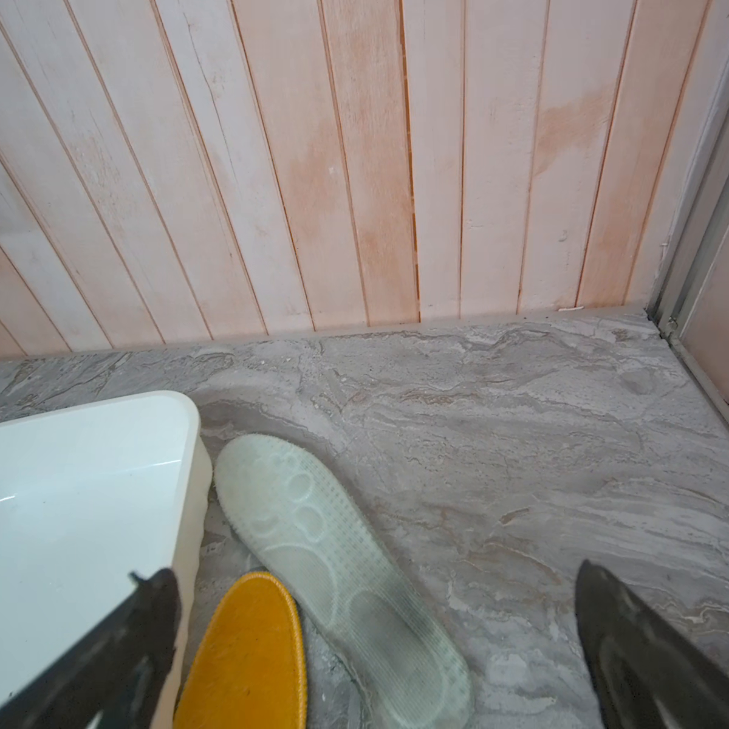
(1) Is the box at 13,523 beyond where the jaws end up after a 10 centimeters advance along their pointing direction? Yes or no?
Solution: Yes.
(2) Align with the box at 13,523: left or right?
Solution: Left.
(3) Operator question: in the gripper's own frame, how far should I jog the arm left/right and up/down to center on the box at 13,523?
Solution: Left: 31.5 centimeters, down: 18.3 centimeters.
